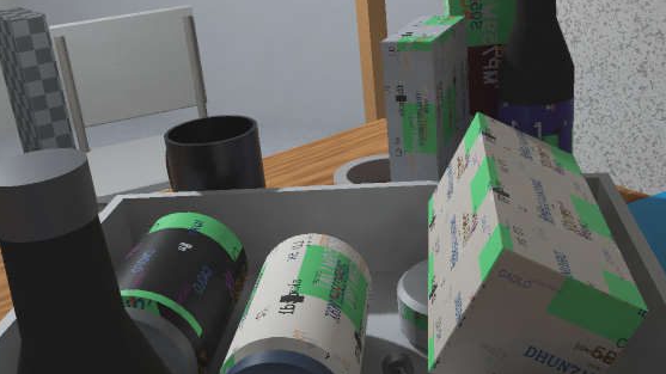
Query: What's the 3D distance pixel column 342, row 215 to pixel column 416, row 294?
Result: 11.4 centimeters
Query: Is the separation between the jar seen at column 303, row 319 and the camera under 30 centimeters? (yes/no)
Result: no
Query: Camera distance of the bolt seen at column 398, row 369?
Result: 47.4 centimeters
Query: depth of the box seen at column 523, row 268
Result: 35.4 centimeters
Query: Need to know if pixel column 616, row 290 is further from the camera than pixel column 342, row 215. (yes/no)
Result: no
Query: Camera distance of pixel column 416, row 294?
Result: 51.3 centimeters
